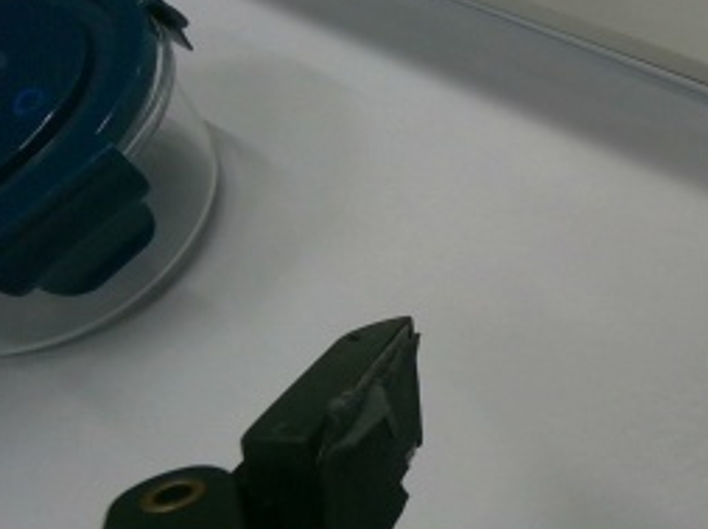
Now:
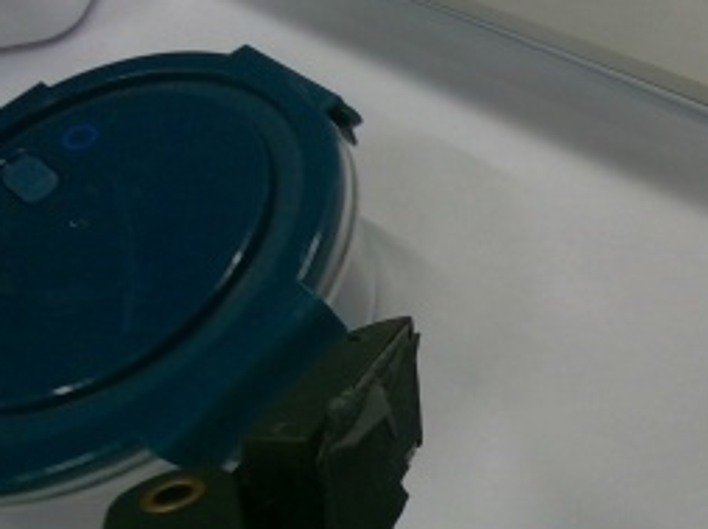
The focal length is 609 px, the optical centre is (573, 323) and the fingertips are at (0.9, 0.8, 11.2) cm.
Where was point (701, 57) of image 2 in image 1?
[679, 28]
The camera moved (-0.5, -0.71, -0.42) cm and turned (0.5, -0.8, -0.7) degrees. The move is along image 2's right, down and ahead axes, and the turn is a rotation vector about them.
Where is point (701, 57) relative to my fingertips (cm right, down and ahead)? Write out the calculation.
Match in image 1: (679, 28)
Lens distortion: small
Corrected for the turn = (679, 28) rotated by (-0.5, 0.8, 0.7) degrees = (691, 35)
Parallax in y = 35 - 57 = -22 px
Pixels from centre = 35 - 323 = -288 px
Depth = (focal length × move down - pixels from centre × move ahead) / parallax = (609 × (-0.71) - (-288) × (-0.42)) / (-22) = (-432.39 - 120.96) / (-22) = -553.35 / (-22) = 25.2 cm
Right of the camera = (x - centre x) × depth / focal length = (701 - 573) × 25.2 / 609 = 5.3 cm
Down from the camera = (y - centre y) × depth / focal length = (57 - 323) × 25.2 / 609 = -11.0 cm
Offset = (right, down, depth) - fingertips = (5.3, -11.0, 25.2) - (0.9, 0.8, 11.2) = (4.4, -11.8, 14.0) cm
Between the fingers? no
